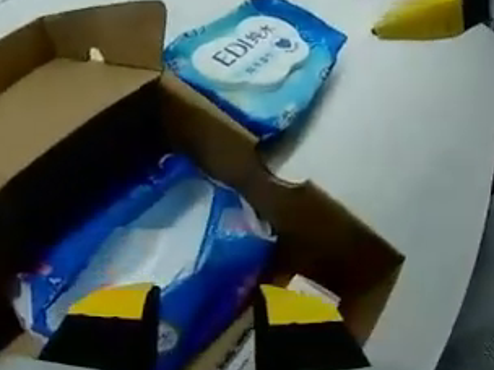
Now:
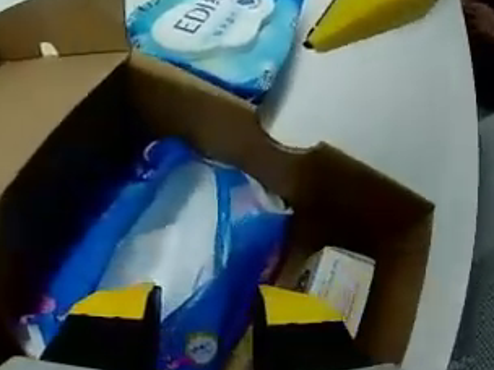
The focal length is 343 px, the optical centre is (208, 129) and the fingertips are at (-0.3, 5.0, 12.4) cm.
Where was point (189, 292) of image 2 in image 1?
[166, 287]
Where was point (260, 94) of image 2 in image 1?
[278, 132]
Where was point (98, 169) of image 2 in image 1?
[111, 167]
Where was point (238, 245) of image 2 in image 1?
[218, 257]
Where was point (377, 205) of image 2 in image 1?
[351, 247]
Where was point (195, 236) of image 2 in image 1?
[184, 241]
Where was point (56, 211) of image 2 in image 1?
[68, 194]
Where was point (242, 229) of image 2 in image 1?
[227, 245]
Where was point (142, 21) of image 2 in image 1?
[184, 47]
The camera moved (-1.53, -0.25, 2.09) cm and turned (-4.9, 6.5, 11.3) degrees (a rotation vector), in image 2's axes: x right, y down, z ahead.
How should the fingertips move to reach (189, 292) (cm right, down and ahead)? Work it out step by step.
In image 1: (166, 287)
Lens distortion: large, but it mostly cancels out here
Corrected for the turn = (166, 287) rotated by (4.9, -6.5, -11.3) degrees = (157, 264)
Shift in x = 157 - 189 = -32 px
Pixels from centre = 157 - 208 = -51 px
Depth = (focal length · move right - pixels from centre · move ahead) / shift = (343 · (-1.53) - (-51) · 2.09) / (-32) = (-524.79 - (-106.59)) / (-32) = -418.2 / (-32) = 13.1 cm
Right of the camera ≈ -0.8 cm
Down from the camera ≈ 6.8 cm
From the fingertips = (right, down, depth) - fingertips = (-0.8, 6.8, 13.1) - (-0.3, 5.0, 12.4) = (-0.5, 1.8, 0.7) cm
Between the fingers? maybe
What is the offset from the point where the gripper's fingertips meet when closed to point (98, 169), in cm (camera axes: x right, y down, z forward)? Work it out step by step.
In image 1: (111, 167)
Lens distortion: too large to triangulate
Estimated depth ≈ 15.2 cm
Right of the camera ≈ -5.1 cm
Down from the camera ≈ 1.9 cm
From the fingertips = (right, down, depth) - fingertips = (-5.1, 1.9, 15.2) - (-0.3, 5.0, 12.4) = (-4.8, -3.1, 2.8) cm
Between the fingers? no
